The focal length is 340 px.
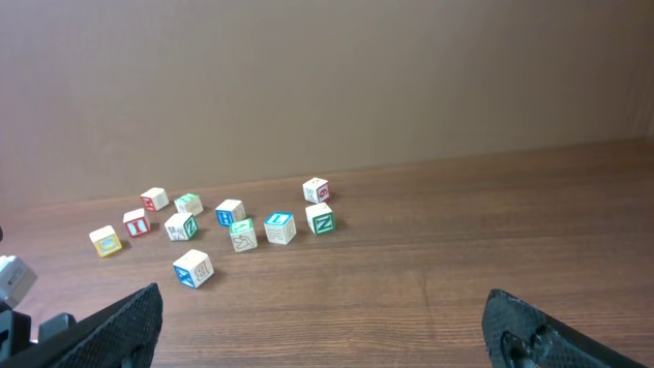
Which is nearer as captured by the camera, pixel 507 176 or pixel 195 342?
pixel 195 342

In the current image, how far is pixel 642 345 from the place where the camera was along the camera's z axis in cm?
25.9

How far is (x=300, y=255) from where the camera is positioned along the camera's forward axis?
1.376ft

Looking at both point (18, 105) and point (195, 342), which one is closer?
point (195, 342)

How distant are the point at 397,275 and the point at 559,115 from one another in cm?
44.7

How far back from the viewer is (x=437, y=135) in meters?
0.603

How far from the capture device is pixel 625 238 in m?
0.366

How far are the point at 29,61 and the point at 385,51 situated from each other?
60.9cm

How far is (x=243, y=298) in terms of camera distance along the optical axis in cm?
36.5

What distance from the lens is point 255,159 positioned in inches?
25.06

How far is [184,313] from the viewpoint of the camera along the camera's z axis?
0.356 meters

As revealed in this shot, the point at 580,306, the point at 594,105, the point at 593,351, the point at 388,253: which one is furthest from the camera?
the point at 594,105

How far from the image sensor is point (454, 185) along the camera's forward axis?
20.60 inches

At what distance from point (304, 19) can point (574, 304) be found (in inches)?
19.73

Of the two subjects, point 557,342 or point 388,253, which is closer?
point 557,342

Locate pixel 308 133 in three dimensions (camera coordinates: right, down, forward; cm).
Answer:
(-3.3, -9.1, 61.0)

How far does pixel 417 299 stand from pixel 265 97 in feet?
1.359

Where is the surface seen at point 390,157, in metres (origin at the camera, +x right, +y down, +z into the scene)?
(0.118, -0.049, 0.625)

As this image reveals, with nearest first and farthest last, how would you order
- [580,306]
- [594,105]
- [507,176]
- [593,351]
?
[593,351]
[580,306]
[507,176]
[594,105]

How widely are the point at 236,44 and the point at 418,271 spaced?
0.445 meters

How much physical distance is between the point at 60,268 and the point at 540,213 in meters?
0.660

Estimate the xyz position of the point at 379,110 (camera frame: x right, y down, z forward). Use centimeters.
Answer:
(9.1, -12.9, 58.7)

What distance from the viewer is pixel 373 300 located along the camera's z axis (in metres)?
0.338
